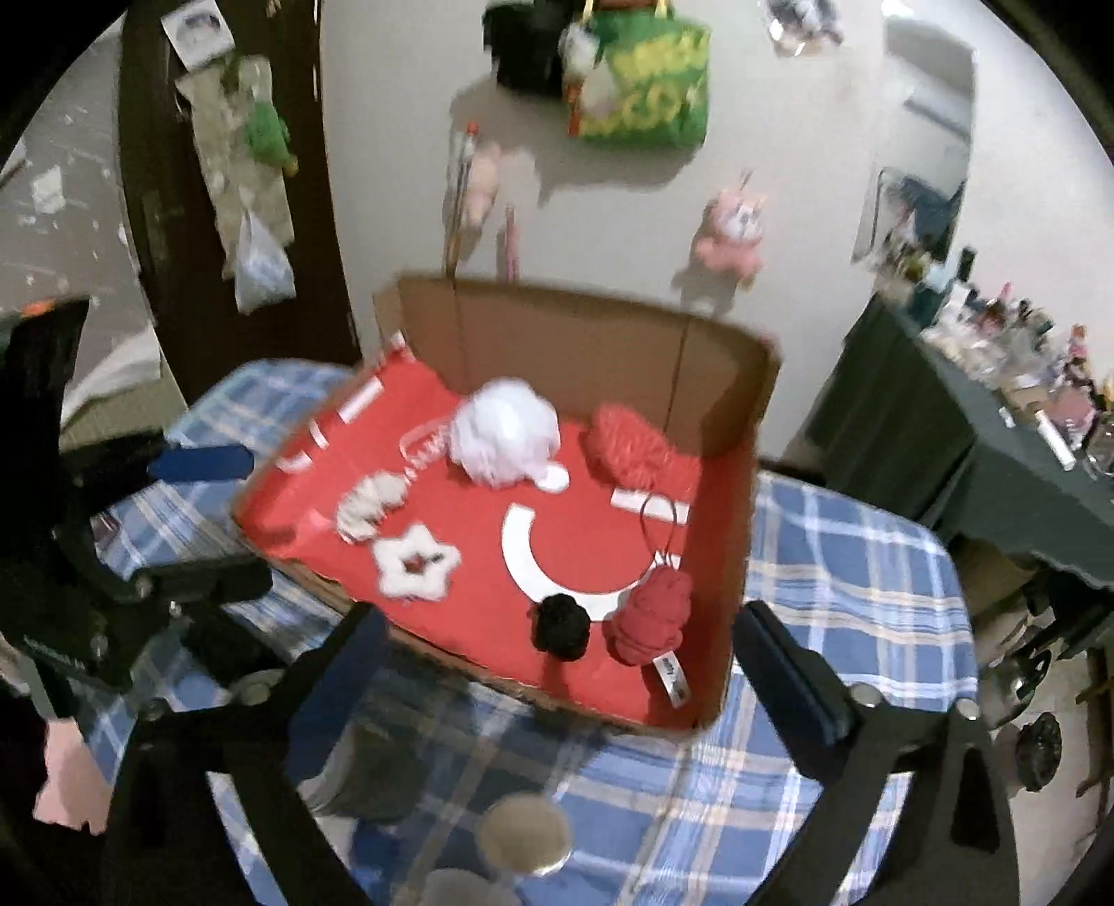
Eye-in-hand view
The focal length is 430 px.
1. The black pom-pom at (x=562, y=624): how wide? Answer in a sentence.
That'd be about 33 mm.
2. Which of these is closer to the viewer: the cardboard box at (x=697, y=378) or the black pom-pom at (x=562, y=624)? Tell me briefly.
Looks like the black pom-pom.
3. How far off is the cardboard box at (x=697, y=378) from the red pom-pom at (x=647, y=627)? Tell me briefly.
About 205 mm apart.
